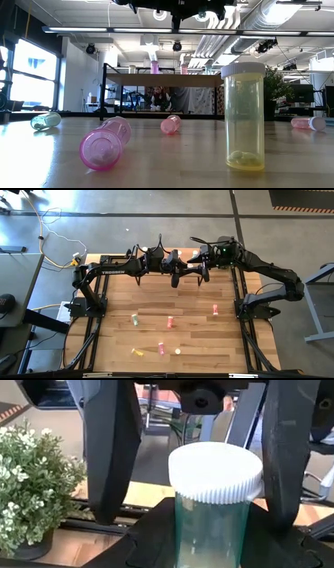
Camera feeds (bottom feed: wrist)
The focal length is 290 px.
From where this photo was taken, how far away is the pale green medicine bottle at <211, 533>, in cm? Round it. 9 cm.
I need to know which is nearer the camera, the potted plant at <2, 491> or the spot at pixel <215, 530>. The spot at pixel <215, 530> is the nearer one.
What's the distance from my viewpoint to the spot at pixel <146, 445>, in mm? Approximately 2542 mm.
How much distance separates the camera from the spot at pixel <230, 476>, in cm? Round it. Looks like 8 cm.
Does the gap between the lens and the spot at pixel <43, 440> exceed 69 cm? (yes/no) no
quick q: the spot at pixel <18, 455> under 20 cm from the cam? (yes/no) no
